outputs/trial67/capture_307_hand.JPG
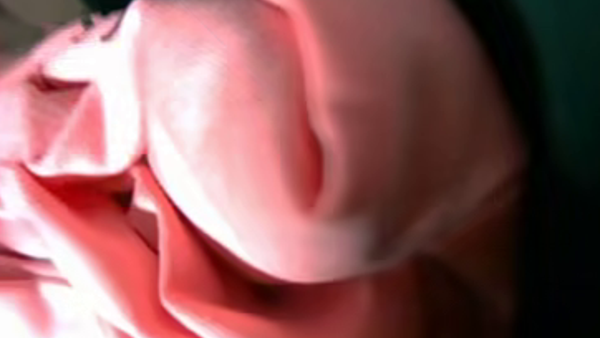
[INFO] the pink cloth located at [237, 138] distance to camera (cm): 8.1
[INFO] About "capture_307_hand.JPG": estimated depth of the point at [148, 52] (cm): 8.7
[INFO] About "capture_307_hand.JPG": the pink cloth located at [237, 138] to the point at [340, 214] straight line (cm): 1.9
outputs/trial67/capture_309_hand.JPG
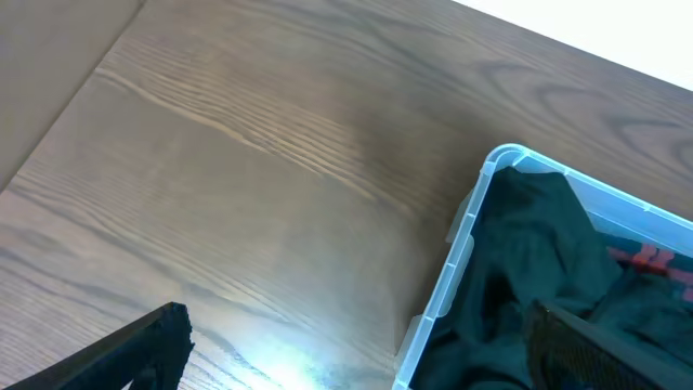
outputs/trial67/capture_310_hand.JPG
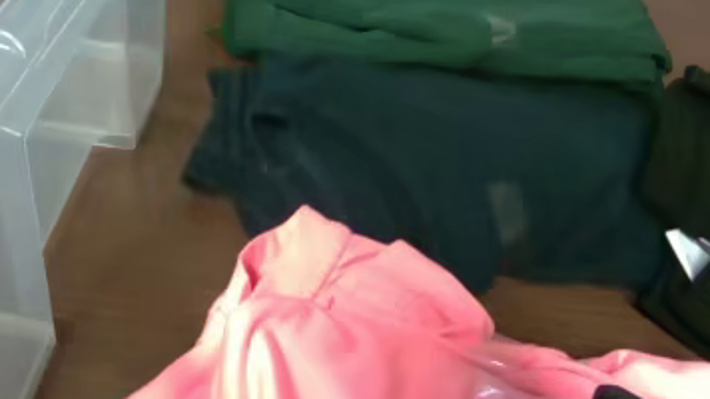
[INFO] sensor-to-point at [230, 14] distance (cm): 33.5
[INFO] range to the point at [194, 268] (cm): 25.9
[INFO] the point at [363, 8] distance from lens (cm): 33.1
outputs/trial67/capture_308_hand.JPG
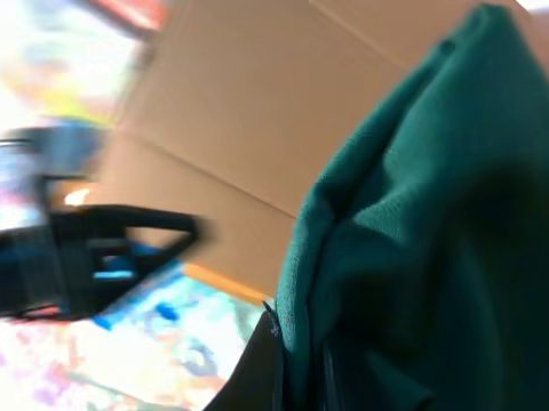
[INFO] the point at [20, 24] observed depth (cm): 74.3
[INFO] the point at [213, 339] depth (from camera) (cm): 93.4
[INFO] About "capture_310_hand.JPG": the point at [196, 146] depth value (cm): 29.0
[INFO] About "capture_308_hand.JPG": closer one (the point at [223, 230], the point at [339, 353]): point at [339, 353]
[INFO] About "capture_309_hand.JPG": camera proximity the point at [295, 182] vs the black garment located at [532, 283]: black garment located at [532, 283]
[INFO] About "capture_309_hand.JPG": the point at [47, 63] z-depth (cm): 50.7
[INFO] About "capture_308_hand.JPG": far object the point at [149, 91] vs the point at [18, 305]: point at [149, 91]
